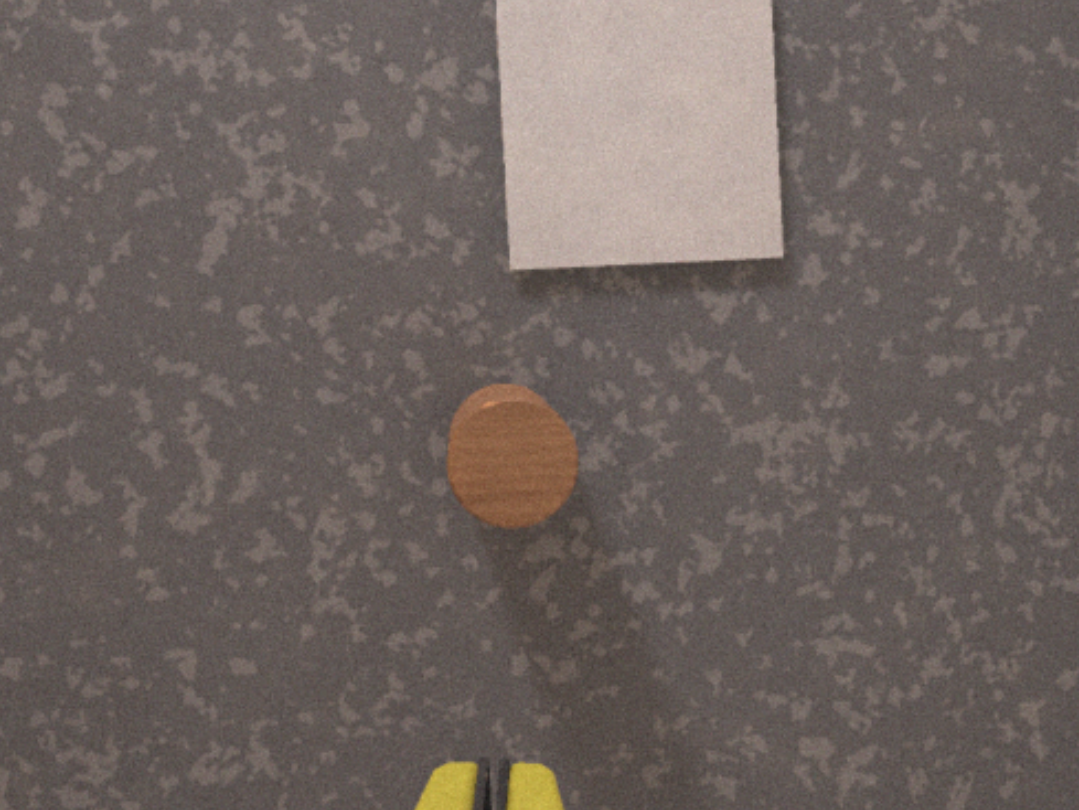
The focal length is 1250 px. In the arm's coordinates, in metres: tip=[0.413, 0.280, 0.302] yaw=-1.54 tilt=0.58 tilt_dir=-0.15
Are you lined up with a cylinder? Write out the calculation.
Cylinder: pixel (510, 457)
Where the gripper would land: (473, 486)
Offset right in the picture ≈ 0.010 m
Offset up in the picture ≈ 0.008 m
Picture right, in the arm's axes = (cos(yaw), sin(yaw)) = (cos(-1.54), sin(-1.54)) = (0.031, -1.000)
Picture up, in the arm's axes = (-sin(yaw), cos(yaw)) = (1.000, 0.031)
Move = offset right × picture right + offset up × picture up = 0.010 × (0.031, -1.000) + 0.008 × (1.000, 0.031) = (0.008, -0.010) m
Goal = tip + move = (0.413, 0.280) + (0.008, -0.010) = (0.421, 0.270) m
Distance to move = √(0.008² + (-0.010)²) = 0.013 m
Lined up (within 0.02 m)? 0.013 < 0.02, so yes
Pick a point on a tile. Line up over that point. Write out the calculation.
Tile: pixel (638, 124)
Where the gripper would land: (473, 486)
Offset right in the picture ≈ 0.051 m
Offset up in the picture ≈ 0.108 m
Picture right, in the arm's axes = (cos(yaw), sin(yaw)) = (cos(-1.54), sin(-1.54)) = (0.031, -1.000)
Picture up, in the arm's axes = (-sin(yaw), cos(yaw)) = (1.000, 0.031)
Move = offset right × picture right + offset up × picture up = 0.051 × (0.031, -1.000) + 0.108 × (1.000, 0.031) = (0.110, -0.048) m
Goal = tip + move = (0.413, 0.280) + (0.110, -0.048) = (0.523, 0.232) m
Distance to move = √(0.110² + (-0.048)²) = 0.120 m
Lined up to begin with (within 0.02 m)? 0.120 ≥ 0.02, so no
